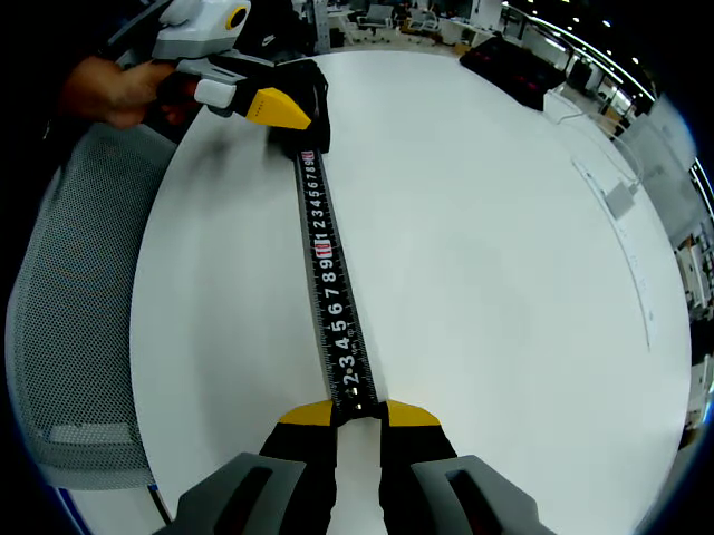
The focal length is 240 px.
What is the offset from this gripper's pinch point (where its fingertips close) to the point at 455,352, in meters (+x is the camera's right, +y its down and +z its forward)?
(0.055, -0.019, 0.007)

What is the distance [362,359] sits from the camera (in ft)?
0.377

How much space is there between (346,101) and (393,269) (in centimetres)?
22.4

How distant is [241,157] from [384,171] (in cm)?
14.6

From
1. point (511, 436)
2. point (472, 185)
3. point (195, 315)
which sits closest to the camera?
point (511, 436)

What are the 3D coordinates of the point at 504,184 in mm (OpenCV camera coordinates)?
(137, -94, 179)

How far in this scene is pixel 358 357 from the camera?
115 mm

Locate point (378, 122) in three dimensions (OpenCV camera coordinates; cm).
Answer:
(2.0, -17.0, 20.6)

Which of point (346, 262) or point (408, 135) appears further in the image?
point (408, 135)

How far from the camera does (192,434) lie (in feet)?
0.366

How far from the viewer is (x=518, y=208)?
170 millimetres

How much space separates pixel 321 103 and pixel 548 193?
0.242 metres

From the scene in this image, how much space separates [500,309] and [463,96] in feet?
1.038

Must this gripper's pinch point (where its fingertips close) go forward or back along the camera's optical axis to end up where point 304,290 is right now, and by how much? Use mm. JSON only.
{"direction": "forward", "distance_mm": 21}

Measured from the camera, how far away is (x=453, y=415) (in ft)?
0.393

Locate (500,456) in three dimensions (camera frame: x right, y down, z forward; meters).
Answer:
(0.095, 0.117, 0.107)

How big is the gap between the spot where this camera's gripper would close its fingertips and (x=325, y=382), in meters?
0.025

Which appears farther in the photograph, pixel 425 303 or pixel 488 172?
pixel 488 172

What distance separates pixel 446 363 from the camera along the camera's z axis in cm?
13.1

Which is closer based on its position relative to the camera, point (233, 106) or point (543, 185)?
point (233, 106)

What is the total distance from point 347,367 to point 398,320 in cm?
4.5

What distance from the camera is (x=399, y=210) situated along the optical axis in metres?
0.166

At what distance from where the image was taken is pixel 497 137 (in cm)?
20.6

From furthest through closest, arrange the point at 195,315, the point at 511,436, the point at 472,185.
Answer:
the point at 472,185 > the point at 195,315 > the point at 511,436

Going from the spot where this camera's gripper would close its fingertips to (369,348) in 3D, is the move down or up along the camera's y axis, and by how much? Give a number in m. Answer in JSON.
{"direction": "up", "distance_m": 0.024}

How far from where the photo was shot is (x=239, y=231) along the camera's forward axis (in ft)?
0.535

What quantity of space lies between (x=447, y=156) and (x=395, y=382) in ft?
0.647
